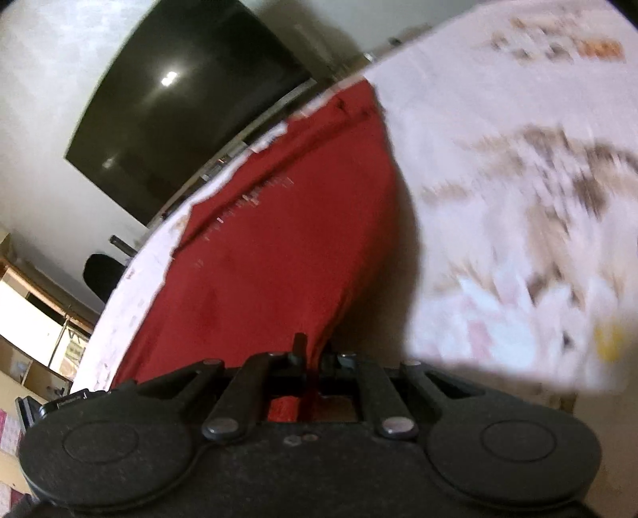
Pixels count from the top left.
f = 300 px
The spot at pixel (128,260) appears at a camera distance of 1828 millimeters.
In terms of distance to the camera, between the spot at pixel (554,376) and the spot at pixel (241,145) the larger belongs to the spot at pixel (241,145).
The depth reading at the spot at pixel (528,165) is 161 millimeters.
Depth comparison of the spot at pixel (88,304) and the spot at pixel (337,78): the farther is the spot at pixel (88,304).
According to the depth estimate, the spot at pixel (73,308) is 2501 millimeters from the camera.
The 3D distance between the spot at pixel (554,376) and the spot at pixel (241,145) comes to 1281 millimeters.
